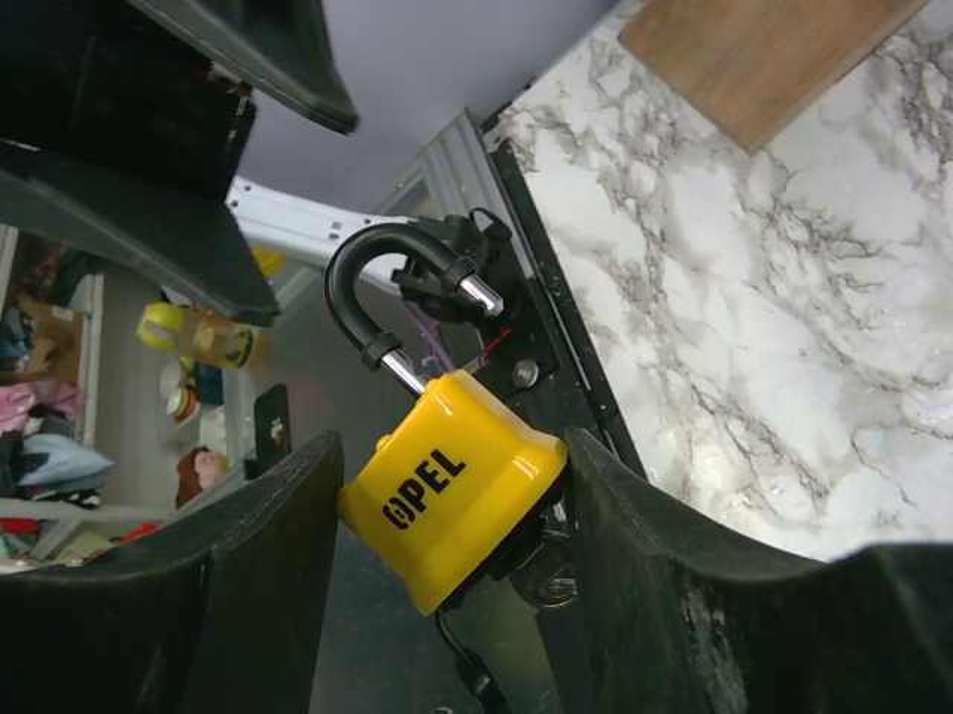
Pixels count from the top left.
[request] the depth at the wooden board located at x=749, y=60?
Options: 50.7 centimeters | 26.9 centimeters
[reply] 50.7 centimeters
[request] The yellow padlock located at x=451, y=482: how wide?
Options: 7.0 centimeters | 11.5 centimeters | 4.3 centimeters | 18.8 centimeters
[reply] 4.3 centimeters
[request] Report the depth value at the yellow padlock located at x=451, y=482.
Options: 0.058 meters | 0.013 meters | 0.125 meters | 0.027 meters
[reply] 0.125 meters
